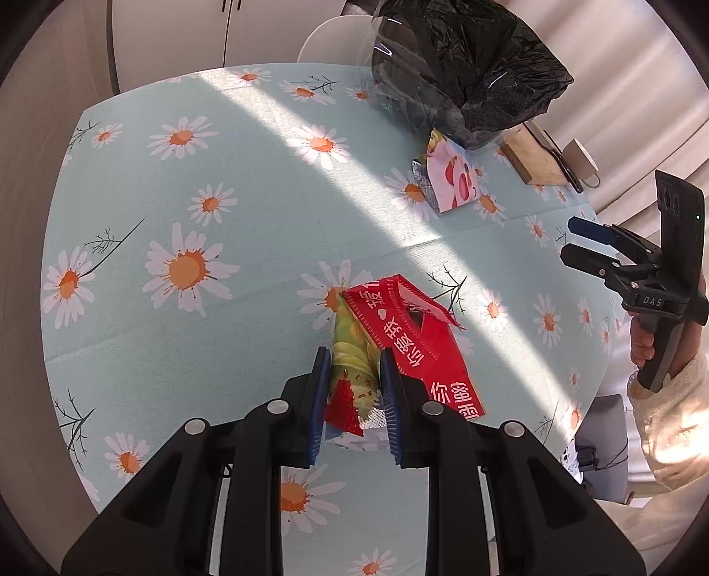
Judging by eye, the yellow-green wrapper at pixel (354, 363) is 10.8 cm from the camera.
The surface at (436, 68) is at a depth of 17.4 cm.
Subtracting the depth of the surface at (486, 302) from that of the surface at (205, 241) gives -6.3 cm.
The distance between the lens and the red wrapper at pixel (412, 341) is 12.5 cm.
